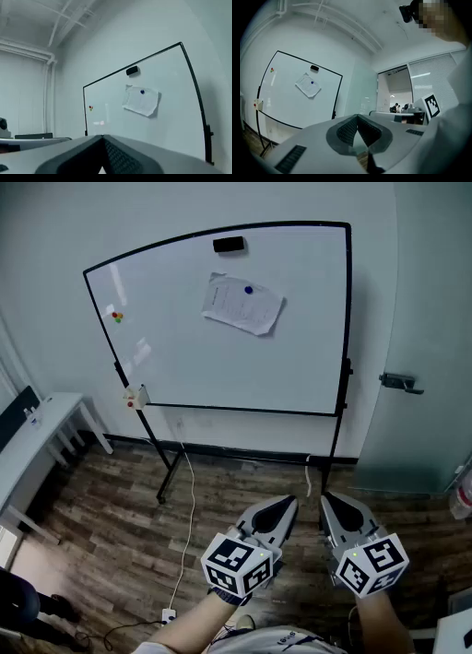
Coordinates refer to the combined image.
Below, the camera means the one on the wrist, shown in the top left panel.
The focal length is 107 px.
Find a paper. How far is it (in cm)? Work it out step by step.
Position in the image: (141, 101)
Endpoints: (138, 113), (144, 87)
Span in pixels = sqrt((144 - 138)^2 + (113 - 87)^2) = 27 px
Real span ≈ 20.8 cm
Distance = focal length * real span / span in pixels = 107 * 20.8 / 27 = 82.4 cm
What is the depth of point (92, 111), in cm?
122.7
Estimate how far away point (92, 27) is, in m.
2.026
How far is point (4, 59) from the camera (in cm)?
186.3
